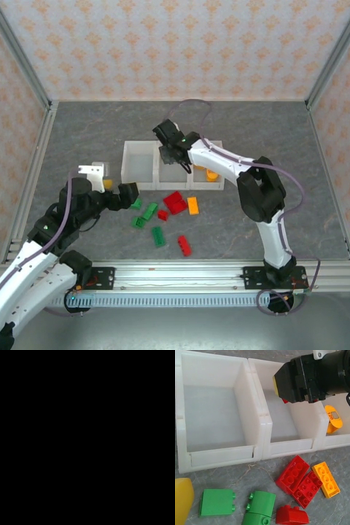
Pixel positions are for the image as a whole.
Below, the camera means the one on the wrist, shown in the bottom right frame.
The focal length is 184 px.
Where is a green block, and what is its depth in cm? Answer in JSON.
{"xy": [258, 511], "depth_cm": 25.9}
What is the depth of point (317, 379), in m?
0.25
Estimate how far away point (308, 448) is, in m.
0.35
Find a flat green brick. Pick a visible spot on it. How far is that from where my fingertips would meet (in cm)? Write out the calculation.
Where the fingertips would meet: at (281, 486), depth ≈ 9.4 cm
Flat green brick: at (217, 502), depth ≈ 23.8 cm
Ahead = object depth − fingertip depth = 23.8 − 9.4 = 14.4 cm
Right of the fingertips ≈ -8.2 cm
Down from the fingertips ≈ 7.5 cm
Distance = √(ahead² + right² + down²) = √(14.4² + (-8.2)² + 7.5²) = 18.2 cm
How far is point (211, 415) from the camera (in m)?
0.33
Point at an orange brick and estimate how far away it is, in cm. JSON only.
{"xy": [326, 480], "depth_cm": 35.9}
